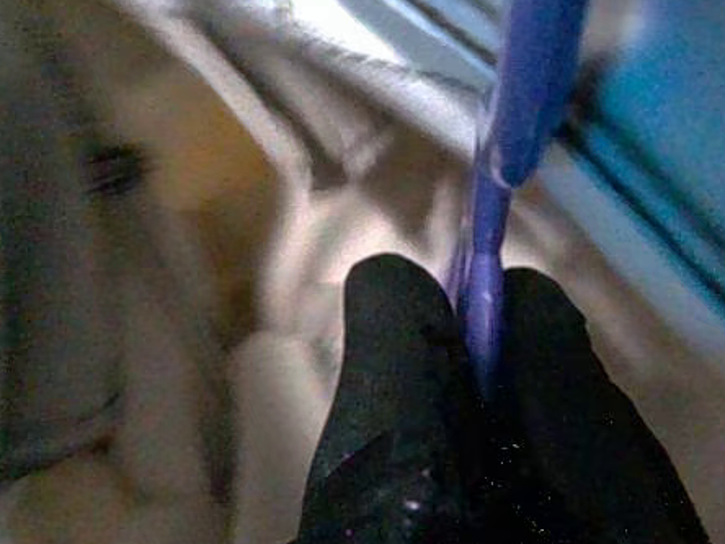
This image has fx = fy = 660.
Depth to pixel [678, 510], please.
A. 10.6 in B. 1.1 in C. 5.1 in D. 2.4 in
D.
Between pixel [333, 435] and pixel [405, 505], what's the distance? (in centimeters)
1.3 cm
